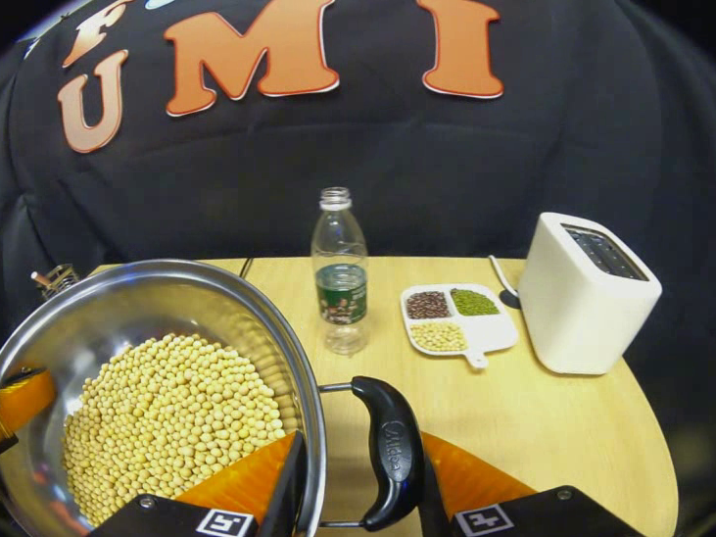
**Question:** Judging by the image, how wide do you think the bottle is? (Unit: cm) Tell me briefly.
**Answer:** The bottle is roughly 5.4 cm across.

**Question:** Measure the bottle at (341,254) to the handle at (398,458), straight line. (Unit: cm) Use a full sentence.
**Answer:** In the real scene, the bottle at (341,254) and the handle at (398,458) are separated by 24.3 cm, point to point.

